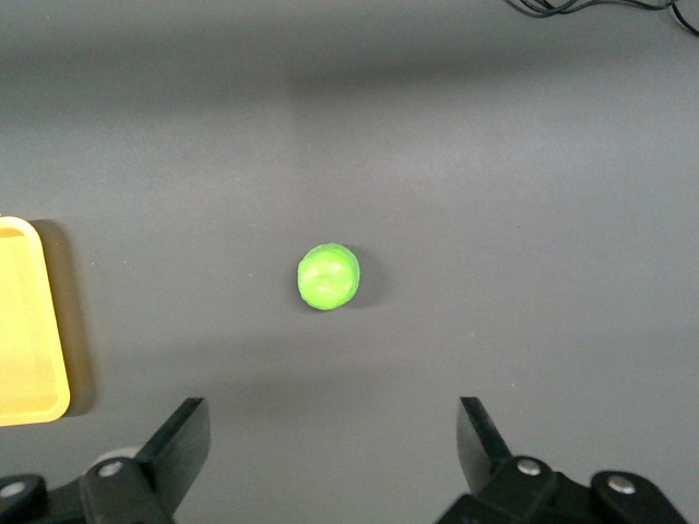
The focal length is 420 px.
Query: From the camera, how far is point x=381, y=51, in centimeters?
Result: 50.3 cm.
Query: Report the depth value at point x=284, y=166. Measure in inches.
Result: 20.5 in.
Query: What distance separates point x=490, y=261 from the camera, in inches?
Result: 20.7 in.
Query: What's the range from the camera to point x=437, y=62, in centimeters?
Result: 50.3 cm.
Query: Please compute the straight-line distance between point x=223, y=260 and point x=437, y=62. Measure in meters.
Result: 0.357 m.
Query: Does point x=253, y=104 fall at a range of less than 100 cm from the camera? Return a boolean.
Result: True
